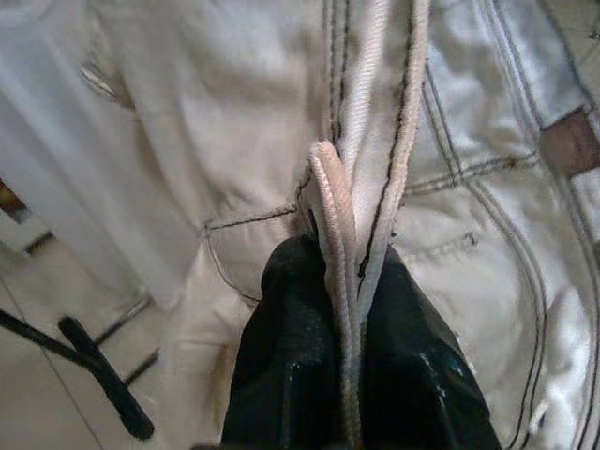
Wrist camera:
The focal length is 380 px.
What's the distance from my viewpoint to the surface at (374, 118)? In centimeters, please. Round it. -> Its depth is about 7 cm.
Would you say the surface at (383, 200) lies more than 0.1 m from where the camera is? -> No.
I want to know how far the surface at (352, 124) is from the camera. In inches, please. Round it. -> I'd say 3 in.
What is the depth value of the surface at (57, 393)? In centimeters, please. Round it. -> The surface at (57, 393) sits about 84 cm away.
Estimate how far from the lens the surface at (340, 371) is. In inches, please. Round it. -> The depth is 2 in.
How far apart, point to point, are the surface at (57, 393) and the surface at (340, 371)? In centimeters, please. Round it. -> It comes to 102 cm.
